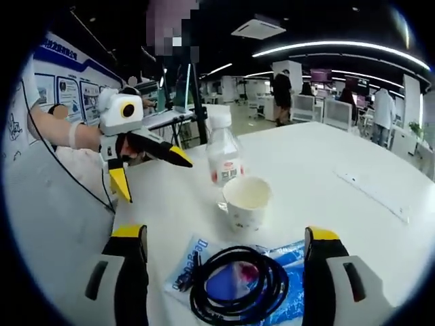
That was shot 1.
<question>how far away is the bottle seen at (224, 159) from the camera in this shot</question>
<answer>0.212 metres</answer>
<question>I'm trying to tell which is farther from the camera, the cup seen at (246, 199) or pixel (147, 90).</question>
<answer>pixel (147, 90)</answer>
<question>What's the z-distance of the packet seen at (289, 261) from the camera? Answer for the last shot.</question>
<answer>0.135 metres</answer>
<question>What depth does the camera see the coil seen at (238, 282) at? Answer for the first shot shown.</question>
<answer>0.129 metres</answer>
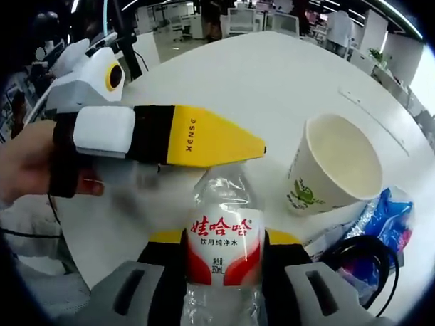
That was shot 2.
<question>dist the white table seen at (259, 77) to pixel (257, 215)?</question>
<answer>0.269 metres</answer>
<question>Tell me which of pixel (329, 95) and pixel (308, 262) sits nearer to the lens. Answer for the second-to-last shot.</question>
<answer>pixel (308, 262)</answer>
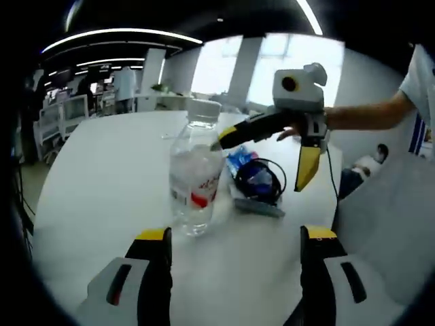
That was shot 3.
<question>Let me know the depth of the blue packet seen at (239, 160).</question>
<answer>0.367 metres</answer>
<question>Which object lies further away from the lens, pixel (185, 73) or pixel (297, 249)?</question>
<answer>pixel (185, 73)</answer>
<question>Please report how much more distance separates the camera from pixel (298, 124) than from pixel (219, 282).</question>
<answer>0.063 metres</answer>
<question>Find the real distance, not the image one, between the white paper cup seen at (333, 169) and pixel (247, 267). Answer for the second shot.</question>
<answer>0.102 metres</answer>
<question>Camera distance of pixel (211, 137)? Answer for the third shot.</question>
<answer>0.134 metres</answer>
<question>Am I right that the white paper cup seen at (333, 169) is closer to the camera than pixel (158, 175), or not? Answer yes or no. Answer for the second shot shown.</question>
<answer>yes</answer>
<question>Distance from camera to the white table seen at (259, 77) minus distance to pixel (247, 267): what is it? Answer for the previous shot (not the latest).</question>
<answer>0.186 metres</answer>
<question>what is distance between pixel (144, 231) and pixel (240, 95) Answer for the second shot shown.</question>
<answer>0.228 metres</answer>
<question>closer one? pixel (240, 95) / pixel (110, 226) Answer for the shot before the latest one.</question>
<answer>pixel (110, 226)</answer>
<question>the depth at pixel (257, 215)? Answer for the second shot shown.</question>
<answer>0.081 metres</answer>
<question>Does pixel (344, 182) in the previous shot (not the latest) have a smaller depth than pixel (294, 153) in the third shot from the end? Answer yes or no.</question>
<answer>yes</answer>
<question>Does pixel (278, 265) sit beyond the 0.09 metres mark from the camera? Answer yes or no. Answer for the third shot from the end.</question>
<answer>yes</answer>
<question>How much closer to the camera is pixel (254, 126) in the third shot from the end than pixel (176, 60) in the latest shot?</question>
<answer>0.554 metres</answer>
